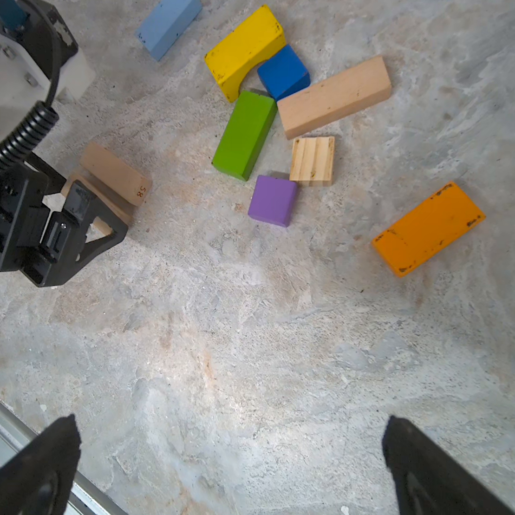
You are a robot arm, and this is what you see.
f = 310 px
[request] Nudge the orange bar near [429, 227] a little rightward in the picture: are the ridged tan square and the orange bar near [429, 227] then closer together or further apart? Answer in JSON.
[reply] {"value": "further apart"}
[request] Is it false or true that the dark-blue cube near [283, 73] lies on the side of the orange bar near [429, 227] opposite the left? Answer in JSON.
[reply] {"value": "false"}
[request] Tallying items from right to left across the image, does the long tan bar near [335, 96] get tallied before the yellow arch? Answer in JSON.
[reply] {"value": "yes"}
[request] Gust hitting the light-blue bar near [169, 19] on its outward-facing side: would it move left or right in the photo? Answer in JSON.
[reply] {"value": "right"}
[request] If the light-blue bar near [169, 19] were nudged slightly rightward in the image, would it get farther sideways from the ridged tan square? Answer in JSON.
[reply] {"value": "no"}
